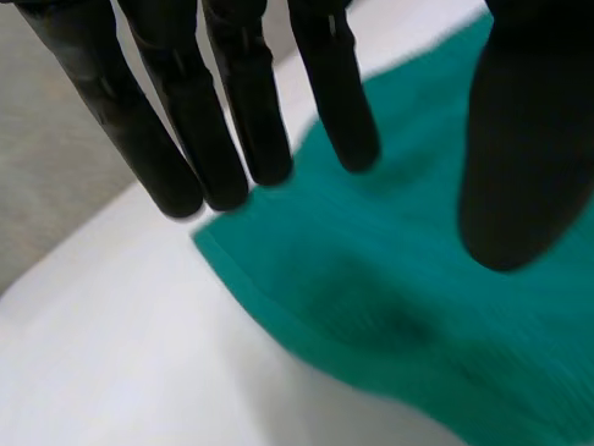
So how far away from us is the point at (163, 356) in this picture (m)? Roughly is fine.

around 0.32 meters

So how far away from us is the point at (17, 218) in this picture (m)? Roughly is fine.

around 0.61 meters

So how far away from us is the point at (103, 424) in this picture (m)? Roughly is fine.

around 0.30 meters

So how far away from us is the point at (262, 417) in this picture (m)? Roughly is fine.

around 0.23 meters

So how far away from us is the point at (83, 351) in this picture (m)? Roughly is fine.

around 0.38 meters

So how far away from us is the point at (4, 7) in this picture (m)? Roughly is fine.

around 0.54 meters

